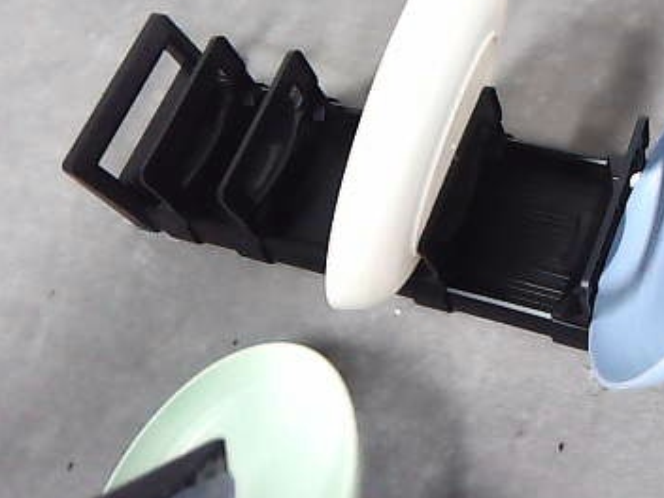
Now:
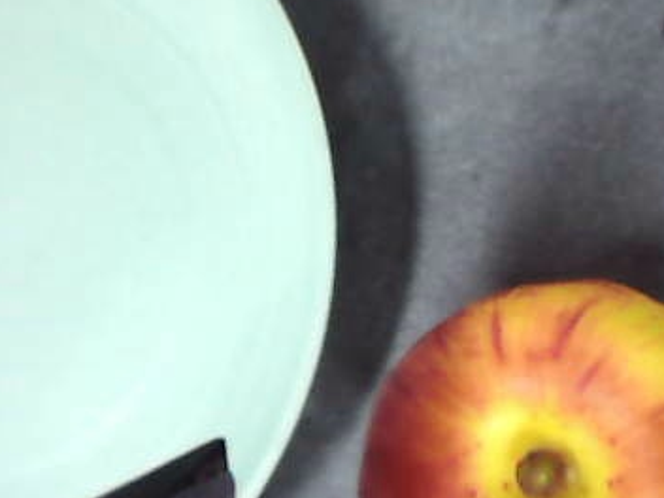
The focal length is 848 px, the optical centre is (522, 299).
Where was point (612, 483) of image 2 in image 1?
out of view
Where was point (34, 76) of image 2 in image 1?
[298, 463]
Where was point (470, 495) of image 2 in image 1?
out of view
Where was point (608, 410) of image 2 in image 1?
out of view
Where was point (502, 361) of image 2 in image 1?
out of view
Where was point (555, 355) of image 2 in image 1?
out of view
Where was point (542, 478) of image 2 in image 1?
out of view
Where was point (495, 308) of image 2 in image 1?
out of view
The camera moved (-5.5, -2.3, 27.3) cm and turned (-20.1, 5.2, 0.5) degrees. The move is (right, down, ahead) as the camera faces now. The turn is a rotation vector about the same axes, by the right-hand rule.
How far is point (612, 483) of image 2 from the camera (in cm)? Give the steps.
Match in image 1: out of view, so can't triangulate
Depth ≈ 13.2 cm
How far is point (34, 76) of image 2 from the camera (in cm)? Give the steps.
Match in image 1: (298, 463)
Lens distortion: small
With the camera's turn undone = (298, 463) rotated by (20.1, -5.2, -0.5) degrees = (215, 165)
Disparity in x = 215 − 34 = 181 px
Pixels from centre = 215 − 522 = -307 px
Depth = (focal length × move right − pixels from centre × move ahead) / disparity = (848 × (-5.5) − (-307) × 27.3) / 181 = (-4664 − (-8381.1)) / 181 = 3717.1 / 181 = 20.5 cm
